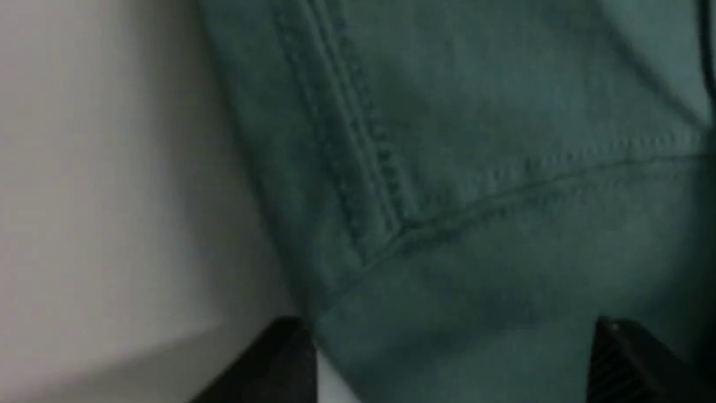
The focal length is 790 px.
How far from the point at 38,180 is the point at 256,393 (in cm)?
3.9

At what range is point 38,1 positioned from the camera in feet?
0.33

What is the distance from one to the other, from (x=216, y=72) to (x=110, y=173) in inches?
0.76

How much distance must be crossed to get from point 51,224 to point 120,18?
0.091ft

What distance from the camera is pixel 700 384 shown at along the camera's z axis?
0.09 meters

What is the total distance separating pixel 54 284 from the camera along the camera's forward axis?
10.8cm

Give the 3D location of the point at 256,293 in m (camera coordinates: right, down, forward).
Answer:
(-0.015, 0.013, 0.118)

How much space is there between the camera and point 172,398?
0.12 m

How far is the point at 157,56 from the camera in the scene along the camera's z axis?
10.6 centimetres

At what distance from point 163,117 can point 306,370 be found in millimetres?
39

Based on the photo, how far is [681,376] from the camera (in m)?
0.09

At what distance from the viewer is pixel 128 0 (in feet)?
0.34

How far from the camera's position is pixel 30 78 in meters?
0.10

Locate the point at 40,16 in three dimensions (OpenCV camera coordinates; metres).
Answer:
(-0.038, -0.023, 0.101)

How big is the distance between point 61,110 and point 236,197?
25 mm

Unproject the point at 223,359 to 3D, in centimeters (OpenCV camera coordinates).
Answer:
(-1.9, 2.3, 11.9)

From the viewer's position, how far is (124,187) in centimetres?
10.8

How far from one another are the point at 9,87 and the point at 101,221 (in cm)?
2.0
